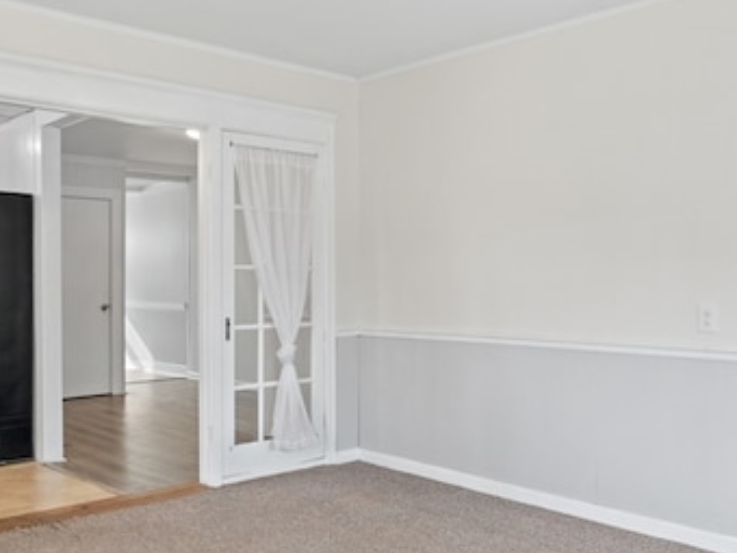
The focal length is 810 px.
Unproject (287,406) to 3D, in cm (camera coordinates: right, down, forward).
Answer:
(-52, 82, 509)

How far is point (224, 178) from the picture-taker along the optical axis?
4.84 m

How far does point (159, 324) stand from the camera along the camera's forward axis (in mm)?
10652

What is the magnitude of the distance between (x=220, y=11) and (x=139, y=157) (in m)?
4.78

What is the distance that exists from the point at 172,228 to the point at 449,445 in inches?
254

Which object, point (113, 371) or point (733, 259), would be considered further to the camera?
point (113, 371)

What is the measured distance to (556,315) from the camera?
14.6 ft

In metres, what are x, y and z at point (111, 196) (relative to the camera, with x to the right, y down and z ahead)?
(-2.79, -0.87, 8.72)

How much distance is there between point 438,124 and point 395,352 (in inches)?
58.2

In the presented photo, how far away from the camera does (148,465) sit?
5416 millimetres

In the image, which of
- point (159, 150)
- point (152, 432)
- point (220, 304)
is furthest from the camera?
point (159, 150)

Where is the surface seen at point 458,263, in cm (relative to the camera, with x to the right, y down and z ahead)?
(54, -8, 496)

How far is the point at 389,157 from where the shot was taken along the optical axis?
539 cm

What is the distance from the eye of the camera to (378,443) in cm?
541

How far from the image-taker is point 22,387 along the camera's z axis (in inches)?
221

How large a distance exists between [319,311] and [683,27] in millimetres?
2692

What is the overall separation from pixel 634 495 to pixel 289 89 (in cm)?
312

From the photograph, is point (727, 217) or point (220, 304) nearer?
point (727, 217)

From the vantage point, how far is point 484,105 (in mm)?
4803

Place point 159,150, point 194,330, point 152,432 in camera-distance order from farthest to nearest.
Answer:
point 194,330
point 159,150
point 152,432

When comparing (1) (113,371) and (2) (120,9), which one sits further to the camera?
(1) (113,371)

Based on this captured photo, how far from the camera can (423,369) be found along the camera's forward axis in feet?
16.8

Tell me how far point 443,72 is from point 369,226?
1126mm
